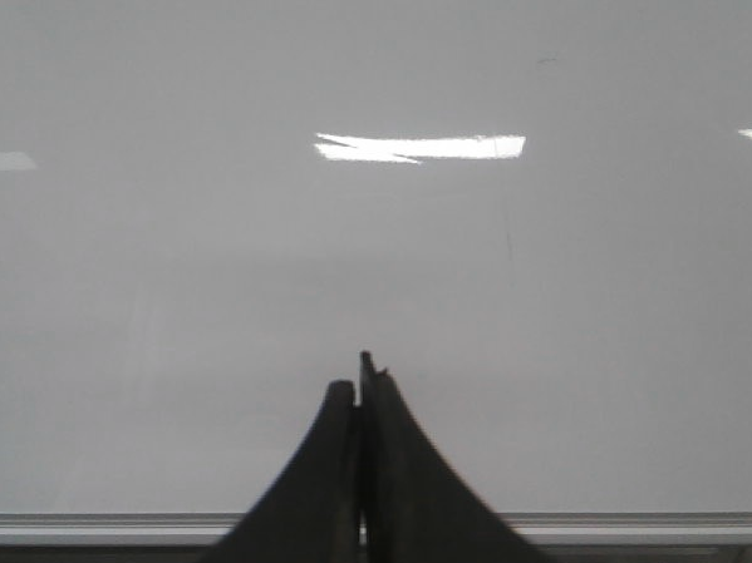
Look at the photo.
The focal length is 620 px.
To center the rail @ <79, 522> on the gripper's axis, what sideways and vertical motion is required?
Options: 16 centimetres to the right; 20 centimetres up | 16 centimetres to the right; 20 centimetres down | 16 centimetres to the left; 20 centimetres up | 16 centimetres to the left; 20 centimetres down
16 centimetres to the left; 20 centimetres down
Depth of the rail @ <79, 522> from the viewer?
Options: 22 centimetres | 14 centimetres | 36 centimetres | 9 centimetres
36 centimetres
